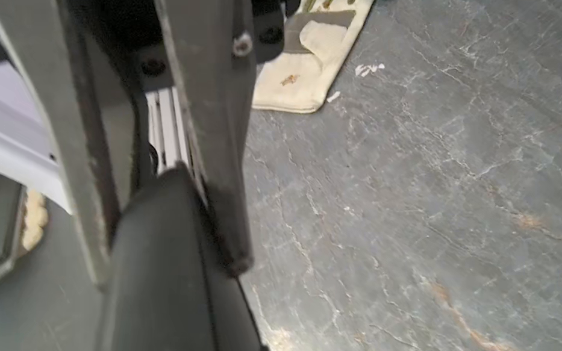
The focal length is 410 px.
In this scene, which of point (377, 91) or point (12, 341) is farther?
point (12, 341)

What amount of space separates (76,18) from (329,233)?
40.0 centimetres

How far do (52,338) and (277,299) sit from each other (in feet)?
1.223

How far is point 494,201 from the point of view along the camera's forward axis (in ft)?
1.325

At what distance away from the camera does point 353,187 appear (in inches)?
18.72

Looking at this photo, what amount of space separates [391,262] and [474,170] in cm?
11.8

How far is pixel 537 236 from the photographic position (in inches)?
14.76

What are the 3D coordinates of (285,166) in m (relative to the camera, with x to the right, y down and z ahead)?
(0.004, -0.009, 0.533)

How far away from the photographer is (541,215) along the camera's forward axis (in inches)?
15.04

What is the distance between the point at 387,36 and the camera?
562mm

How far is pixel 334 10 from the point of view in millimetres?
622

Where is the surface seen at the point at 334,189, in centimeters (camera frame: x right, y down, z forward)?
(6.1, 1.8, 48.6)

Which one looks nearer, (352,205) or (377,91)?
(352,205)

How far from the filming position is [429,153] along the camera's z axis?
45.7cm

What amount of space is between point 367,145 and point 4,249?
0.602 metres

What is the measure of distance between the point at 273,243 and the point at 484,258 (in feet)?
0.723

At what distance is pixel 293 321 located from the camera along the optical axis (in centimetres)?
42.9

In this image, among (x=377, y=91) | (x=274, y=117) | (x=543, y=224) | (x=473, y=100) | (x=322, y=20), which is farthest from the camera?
(x=322, y=20)

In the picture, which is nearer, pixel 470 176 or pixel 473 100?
pixel 470 176

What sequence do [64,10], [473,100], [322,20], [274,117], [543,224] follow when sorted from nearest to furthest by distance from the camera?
[64,10], [543,224], [473,100], [274,117], [322,20]

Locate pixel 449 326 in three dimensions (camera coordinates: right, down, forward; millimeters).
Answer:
(150, 128, 367)

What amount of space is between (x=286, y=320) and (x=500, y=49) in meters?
0.362

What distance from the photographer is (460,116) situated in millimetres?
462
